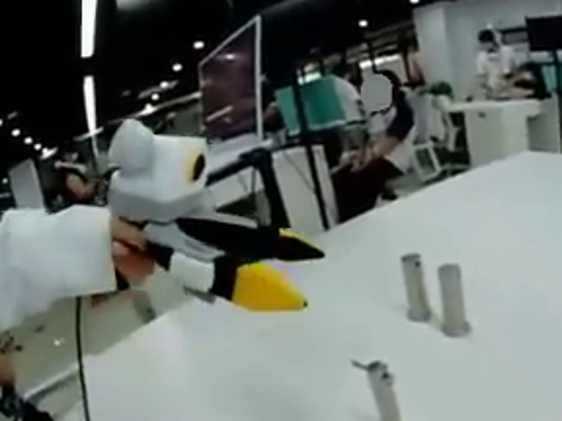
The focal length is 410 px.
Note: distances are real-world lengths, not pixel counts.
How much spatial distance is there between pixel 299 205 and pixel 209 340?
177.6cm

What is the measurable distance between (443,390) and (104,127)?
555.2cm

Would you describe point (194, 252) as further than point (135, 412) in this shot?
No

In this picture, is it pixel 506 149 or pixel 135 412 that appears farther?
pixel 506 149

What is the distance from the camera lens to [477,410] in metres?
0.235

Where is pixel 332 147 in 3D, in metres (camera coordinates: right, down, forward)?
(0.308, -0.401, 2.576)

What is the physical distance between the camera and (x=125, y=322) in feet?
9.107

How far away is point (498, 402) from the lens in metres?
0.233

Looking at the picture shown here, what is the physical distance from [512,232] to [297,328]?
327mm

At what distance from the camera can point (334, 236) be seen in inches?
27.22

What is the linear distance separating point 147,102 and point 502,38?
4775 millimetres

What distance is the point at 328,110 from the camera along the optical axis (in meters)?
1.977

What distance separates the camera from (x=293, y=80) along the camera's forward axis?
6.618ft

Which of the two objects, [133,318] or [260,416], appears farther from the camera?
[133,318]

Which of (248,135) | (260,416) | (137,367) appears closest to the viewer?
(260,416)

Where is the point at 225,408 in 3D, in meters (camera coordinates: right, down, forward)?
(-0.056, 0.168, 0.333)

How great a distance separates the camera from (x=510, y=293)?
364 millimetres

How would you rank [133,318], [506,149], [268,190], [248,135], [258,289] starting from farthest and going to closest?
[506,149] > [133,318] > [268,190] > [248,135] > [258,289]

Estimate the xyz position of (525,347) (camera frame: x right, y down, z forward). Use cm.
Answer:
(19.7, 10.7, 27.7)

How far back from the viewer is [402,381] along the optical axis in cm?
29.4

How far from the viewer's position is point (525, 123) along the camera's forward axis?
324.1 centimetres

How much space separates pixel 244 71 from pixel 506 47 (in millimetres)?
4838

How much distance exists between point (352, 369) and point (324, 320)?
100mm
